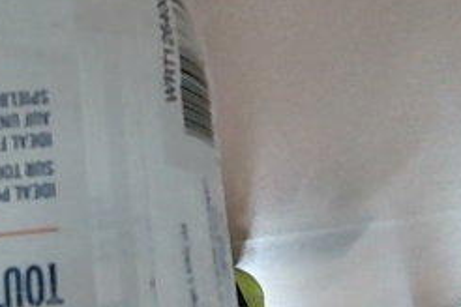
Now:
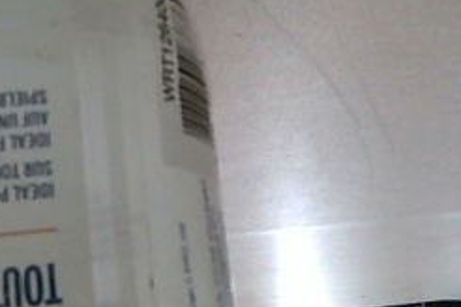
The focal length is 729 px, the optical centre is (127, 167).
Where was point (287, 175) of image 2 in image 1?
hidden
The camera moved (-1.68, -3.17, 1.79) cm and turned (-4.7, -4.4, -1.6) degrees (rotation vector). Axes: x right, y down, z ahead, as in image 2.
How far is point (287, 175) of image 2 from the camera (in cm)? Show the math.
Match in image 1: hidden, so can't triangulate
Depth by eye ≈ 42.4 cm
